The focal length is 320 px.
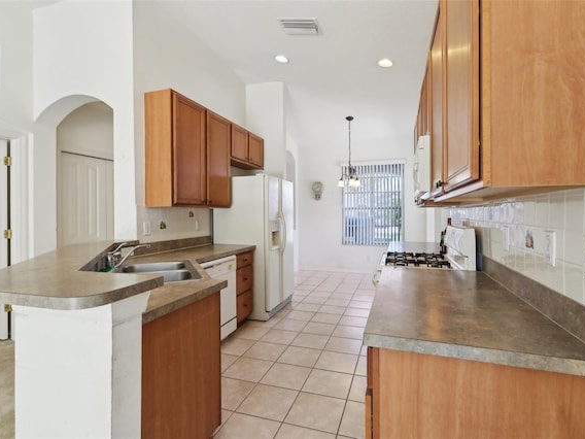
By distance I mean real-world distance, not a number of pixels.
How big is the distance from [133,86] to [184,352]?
7.68 feet

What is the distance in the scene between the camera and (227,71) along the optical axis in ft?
13.6

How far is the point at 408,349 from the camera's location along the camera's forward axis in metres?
0.92

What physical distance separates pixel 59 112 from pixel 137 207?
4.50 feet

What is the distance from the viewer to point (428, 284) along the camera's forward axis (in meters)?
1.62

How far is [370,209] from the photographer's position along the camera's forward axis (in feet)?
22.2

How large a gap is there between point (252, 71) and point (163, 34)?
1327 millimetres

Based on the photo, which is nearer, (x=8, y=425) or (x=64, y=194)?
(x=8, y=425)

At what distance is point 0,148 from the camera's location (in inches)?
119

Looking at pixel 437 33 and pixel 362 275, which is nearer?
pixel 437 33

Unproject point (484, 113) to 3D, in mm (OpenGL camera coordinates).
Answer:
(508, 279, -819)

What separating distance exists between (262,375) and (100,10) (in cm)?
340

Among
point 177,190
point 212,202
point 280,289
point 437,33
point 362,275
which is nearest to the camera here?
point 437,33

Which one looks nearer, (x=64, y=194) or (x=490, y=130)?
(x=490, y=130)

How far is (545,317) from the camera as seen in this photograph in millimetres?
1070

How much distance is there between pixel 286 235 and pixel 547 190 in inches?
133

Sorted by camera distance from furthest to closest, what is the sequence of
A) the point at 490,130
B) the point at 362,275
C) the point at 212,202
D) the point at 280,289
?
the point at 362,275
the point at 280,289
the point at 212,202
the point at 490,130

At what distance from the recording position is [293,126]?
6092 millimetres

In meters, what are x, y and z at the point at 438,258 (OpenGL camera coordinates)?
(1.26, -0.33, -2.69)

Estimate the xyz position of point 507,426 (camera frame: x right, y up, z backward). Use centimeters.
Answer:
(60, -57, -86)

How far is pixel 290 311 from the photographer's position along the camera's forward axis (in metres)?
4.13

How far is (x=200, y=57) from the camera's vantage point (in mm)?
3621

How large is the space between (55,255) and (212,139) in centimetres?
198
